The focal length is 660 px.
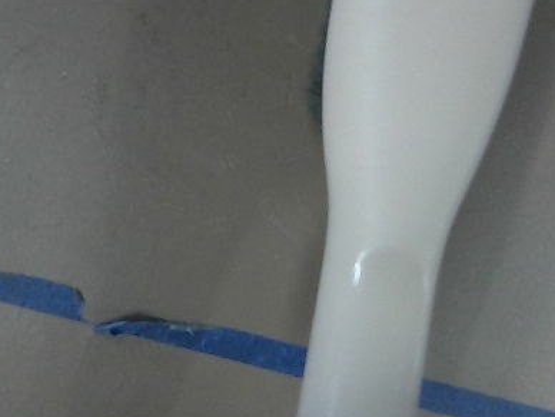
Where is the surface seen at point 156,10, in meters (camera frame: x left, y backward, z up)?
(0.031, -0.171, 0.051)

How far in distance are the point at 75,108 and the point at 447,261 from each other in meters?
0.112

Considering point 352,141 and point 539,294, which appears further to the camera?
point 539,294

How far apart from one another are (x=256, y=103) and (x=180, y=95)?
0.80 inches

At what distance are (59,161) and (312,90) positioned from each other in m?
0.071

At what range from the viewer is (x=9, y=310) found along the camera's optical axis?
0.191m

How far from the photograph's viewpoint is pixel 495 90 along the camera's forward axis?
0.428 feet

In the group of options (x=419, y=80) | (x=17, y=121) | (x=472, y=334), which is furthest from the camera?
(x=472, y=334)

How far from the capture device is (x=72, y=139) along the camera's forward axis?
0.587 feet

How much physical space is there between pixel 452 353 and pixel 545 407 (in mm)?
36

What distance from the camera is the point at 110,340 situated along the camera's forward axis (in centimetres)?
19.4

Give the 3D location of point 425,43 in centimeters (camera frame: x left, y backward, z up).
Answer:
(-2.8, -12.5, 3.1)

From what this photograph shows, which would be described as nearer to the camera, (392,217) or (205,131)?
(392,217)

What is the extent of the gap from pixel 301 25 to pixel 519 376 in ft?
0.406

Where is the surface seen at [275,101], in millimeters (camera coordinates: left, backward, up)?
(1, -178, 29)

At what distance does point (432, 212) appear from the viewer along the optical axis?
13.3 centimetres

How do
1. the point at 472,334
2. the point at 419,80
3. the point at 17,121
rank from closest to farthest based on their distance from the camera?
the point at 419,80 < the point at 17,121 < the point at 472,334

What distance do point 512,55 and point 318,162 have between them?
6.6 centimetres

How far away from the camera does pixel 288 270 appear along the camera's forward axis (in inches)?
7.51

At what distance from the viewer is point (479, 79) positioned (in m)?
0.128

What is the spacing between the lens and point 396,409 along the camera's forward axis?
134mm

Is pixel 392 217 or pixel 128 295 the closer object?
pixel 392 217

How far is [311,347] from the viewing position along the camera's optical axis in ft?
0.453
